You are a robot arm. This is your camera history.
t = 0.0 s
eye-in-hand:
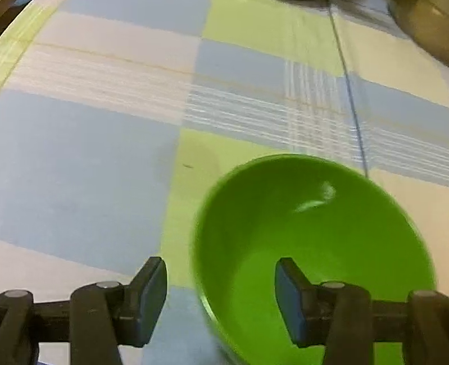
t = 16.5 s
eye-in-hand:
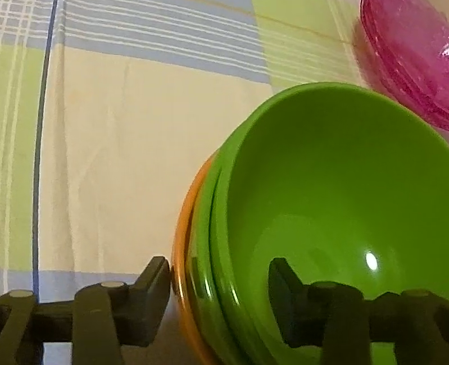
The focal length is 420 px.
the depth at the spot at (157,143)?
0.263 meters
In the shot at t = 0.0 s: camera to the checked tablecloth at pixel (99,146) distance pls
0.333 meters
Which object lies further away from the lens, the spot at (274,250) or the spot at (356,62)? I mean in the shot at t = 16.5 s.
The spot at (356,62)
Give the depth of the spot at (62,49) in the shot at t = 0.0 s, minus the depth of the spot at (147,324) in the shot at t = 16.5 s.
0.297 meters
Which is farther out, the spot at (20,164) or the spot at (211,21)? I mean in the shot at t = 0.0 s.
The spot at (211,21)
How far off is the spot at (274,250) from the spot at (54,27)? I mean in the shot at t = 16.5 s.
0.208 meters
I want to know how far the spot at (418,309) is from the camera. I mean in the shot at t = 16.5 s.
0.087 meters
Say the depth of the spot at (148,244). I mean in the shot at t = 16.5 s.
0.234 meters
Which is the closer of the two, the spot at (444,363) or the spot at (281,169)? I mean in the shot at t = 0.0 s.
The spot at (444,363)
